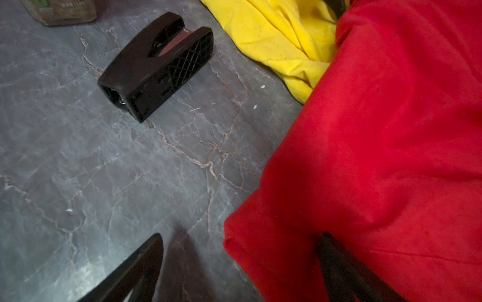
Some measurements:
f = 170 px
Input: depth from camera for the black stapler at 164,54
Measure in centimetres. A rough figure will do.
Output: Estimated at 14 cm.
